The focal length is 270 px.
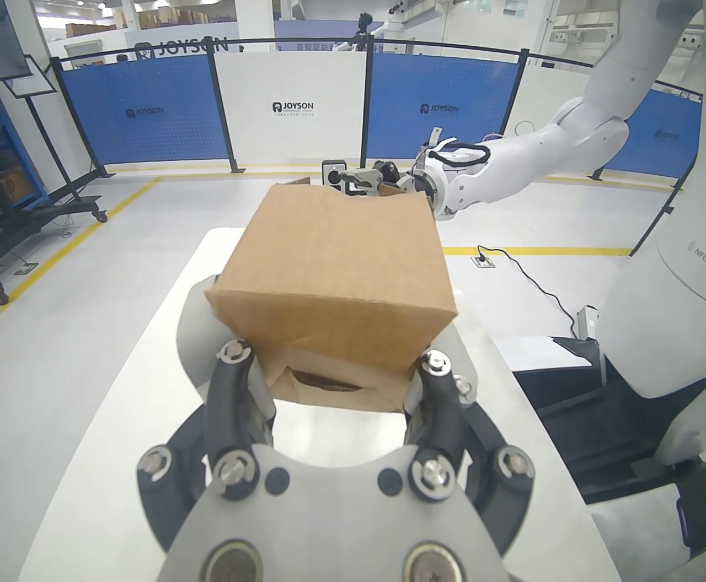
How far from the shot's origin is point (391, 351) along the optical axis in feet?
0.297

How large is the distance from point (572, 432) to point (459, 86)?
315.5 centimetres

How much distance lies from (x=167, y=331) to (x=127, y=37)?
3863 mm

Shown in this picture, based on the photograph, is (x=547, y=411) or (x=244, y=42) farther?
(x=244, y=42)

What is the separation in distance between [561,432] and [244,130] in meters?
3.373

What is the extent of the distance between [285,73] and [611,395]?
3194mm

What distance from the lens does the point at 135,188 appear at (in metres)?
2.608

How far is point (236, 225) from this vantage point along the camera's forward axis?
2018 millimetres

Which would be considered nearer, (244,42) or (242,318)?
(242,318)

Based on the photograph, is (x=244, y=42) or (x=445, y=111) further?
(x=445, y=111)

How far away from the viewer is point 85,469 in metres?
0.276

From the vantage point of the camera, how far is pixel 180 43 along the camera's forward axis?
221.9 cm

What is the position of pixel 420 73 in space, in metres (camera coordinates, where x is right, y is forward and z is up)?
(0.803, 2.437, 2.153)

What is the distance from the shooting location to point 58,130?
2379mm

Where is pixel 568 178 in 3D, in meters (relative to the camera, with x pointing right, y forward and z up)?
(2.872, 3.092, 1.460)

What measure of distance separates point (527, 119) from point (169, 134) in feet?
12.834

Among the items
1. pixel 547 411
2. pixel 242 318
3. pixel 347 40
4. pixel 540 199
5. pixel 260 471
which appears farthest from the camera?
pixel 540 199

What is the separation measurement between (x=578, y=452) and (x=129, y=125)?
4091 millimetres

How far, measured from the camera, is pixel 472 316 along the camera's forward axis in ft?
1.651

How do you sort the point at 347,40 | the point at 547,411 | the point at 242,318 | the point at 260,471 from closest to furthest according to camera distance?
the point at 260,471 → the point at 242,318 → the point at 547,411 → the point at 347,40

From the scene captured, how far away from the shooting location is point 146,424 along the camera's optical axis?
1.055 ft

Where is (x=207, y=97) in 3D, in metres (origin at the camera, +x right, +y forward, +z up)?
(-1.299, 2.517, 1.981)

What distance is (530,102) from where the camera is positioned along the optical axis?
263.2 centimetres
